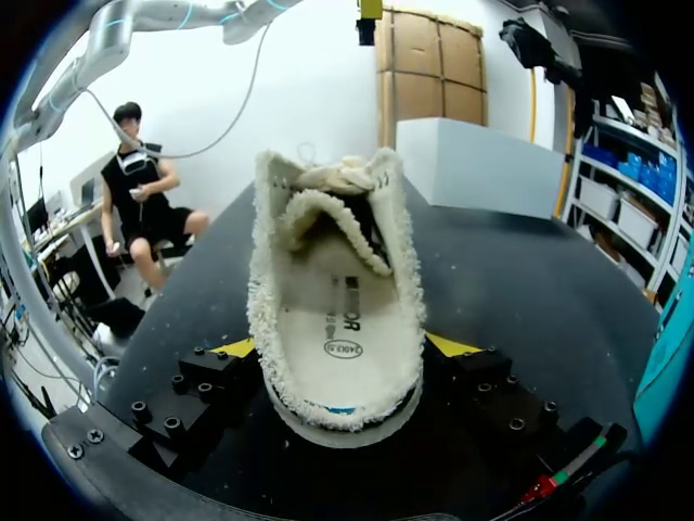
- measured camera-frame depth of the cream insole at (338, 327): 111 mm
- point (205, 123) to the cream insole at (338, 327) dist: 1783 mm
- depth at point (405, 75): 1058 mm
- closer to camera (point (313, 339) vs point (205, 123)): point (313, 339)
